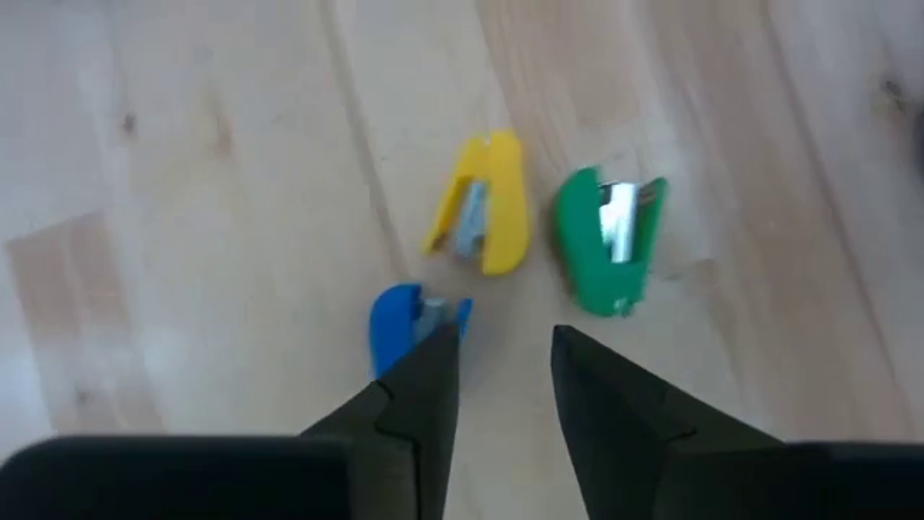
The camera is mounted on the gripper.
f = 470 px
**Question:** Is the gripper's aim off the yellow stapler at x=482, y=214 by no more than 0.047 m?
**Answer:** yes

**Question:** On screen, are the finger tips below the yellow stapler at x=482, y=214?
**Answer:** yes

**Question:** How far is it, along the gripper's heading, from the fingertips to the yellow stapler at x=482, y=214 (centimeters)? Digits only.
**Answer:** 2.8

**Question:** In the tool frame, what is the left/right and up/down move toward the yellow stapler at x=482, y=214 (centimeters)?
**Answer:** left by 0.5, then up by 2.3

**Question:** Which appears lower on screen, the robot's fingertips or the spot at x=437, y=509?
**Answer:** the spot at x=437, y=509

